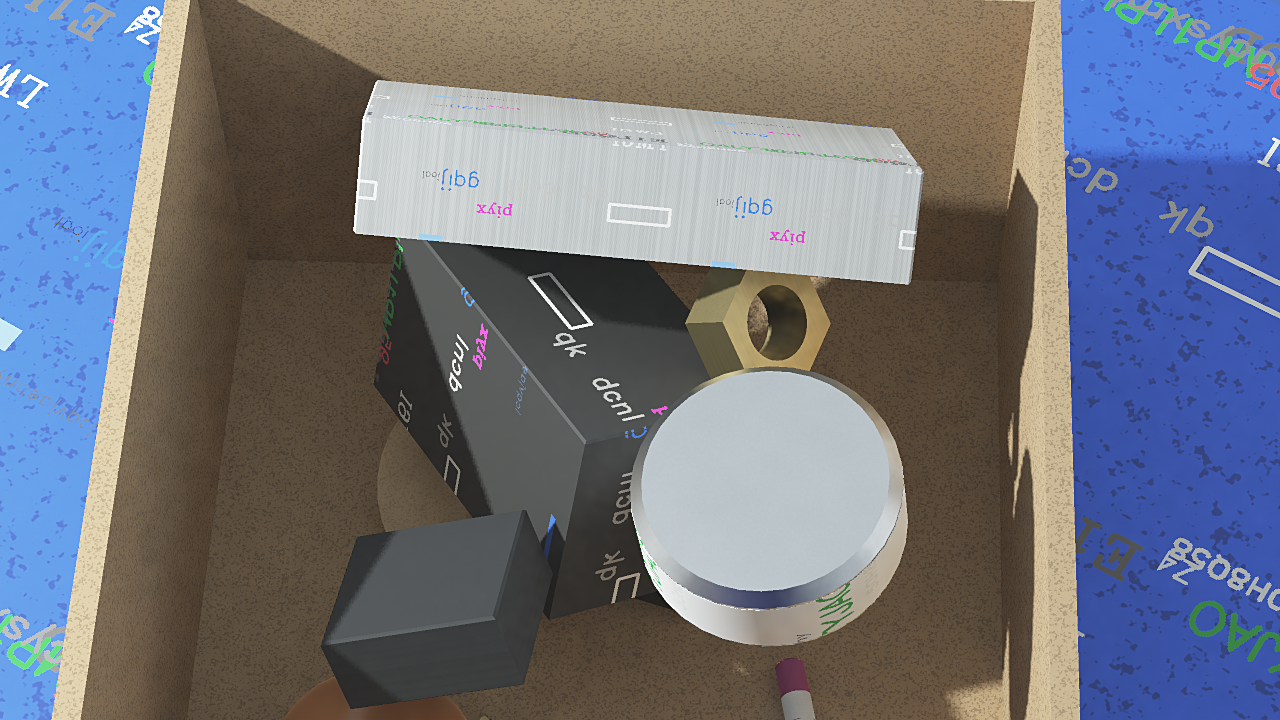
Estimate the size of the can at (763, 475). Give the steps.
Real size: about 8.8 cm
Endpoints: (737, 371), (805, 641)
Size in the image = sqrt((805 - 737)^2 + (641 - 371)^2) = 278 px
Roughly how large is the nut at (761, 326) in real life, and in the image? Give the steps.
Real size: about 4.7 cm
Endpoints: (686, 320), (826, 332)
Size in the image = sqrt((826 - 686)^2 + (332 - 320)^2) = 141 px
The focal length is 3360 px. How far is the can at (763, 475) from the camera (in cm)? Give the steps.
Depth = focal length * real size / size in the image = 3360 * 8.8 / 278 = 106.4 cm
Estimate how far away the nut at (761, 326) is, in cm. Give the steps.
Depth = focal length * real size / size in the image = 3360 * 4.7 / 141 = 112.0 cm
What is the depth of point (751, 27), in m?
1.143
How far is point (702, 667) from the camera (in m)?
1.177
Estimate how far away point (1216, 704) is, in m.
1.170
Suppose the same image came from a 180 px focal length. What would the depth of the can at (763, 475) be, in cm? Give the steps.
Depth = focal length * real size / size in the image = 180 * 8.8 / 278 = 5.7 cm
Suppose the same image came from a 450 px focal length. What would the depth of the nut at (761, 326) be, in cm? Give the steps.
Depth = focal length * real size / size in the image = 450 * 4.7 / 141 = 15.0 cm
